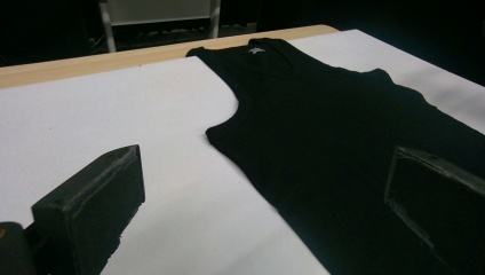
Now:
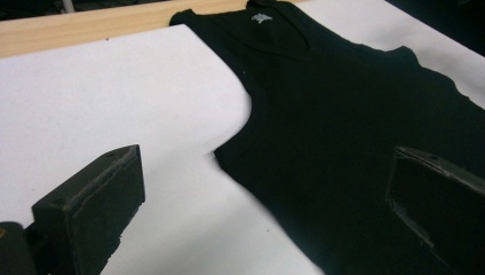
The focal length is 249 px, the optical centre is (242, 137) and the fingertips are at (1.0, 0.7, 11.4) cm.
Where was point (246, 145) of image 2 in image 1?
[230, 129]
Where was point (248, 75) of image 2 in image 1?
[239, 87]
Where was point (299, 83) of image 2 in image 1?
[279, 92]
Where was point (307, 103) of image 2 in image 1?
[283, 106]
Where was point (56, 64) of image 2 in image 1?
[105, 80]
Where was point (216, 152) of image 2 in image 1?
[207, 132]
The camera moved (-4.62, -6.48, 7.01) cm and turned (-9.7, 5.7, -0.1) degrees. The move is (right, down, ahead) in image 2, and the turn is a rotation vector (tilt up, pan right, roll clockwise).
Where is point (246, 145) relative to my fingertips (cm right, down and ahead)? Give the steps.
Match in image 1: (230, 129)
Lens distortion: small
With the camera's turn undone = (230, 129) rotated by (9.7, -5.7, 0.1) degrees = (204, 86)
Shift in y = 86 − 145 = -59 px
Pixels from centre = 86 − 137 = -51 px
Depth = (focal length × move down − pixels from centre × move ahead) ÷ shift = (249 × (-6.48) − (-51) × 7.01) ÷ (-59) = (-1613.52 − (-357.51)) ÷ (-59) = -1256.01 ÷ (-59) = 21.3 cm
Right of the camera = (x − centre x) × depth ÷ focal length = (246 − 242) × 21.3 ÷ 249 = 0.3 cm
Down from the camera = (y − centre y) × depth ÷ focal length = (145 − 137) × 21.3 ÷ 249 = 0.7 cm
From the fingertips = (right, down, depth) − fingertips = (0.3, 0.7, 21.3) − (1.0, 0.7, 11.4) = (-0.7, 0.0, 9.9) cm
Would closing now pinch that exact spot? no
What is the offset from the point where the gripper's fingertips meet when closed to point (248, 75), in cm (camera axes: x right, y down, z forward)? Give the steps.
Match in image 1: (239, 87)
Lens distortion: small
With the camera's turn undone = (239, 87) rotated by (9.7, -5.7, 0.1) degrees = (213, 41)
Shift in x = 213 − 248 = -35 px
Pixels from centre = 213 − 242 = -29 px
Depth = (focal length × move right − pixels from centre × move ahead) ÷ shift = (249 × (-4.62) − (-29) × 7.01) ÷ (-35) = (-1150.38 − (-203.29)) ÷ (-35) = -947.09 ÷ (-35) = 27.1 cm
Right of the camera = (x − centre x) × depth ÷ focal length = (248 − 242) × 27.1 ÷ 249 = 0.7 cm
Down from the camera = (y − centre y) × depth ÷ focal length = (75 − 137) × 27.1 ÷ 249 = -6.7 cm
From the fingertips = (right, down, depth) − fingertips = (0.7, -6.7, 27.1) − (1.0, 0.7, 11.4) = (-0.3, -7.4, 15.7) cm
Would closing now pinch that exact spot? no
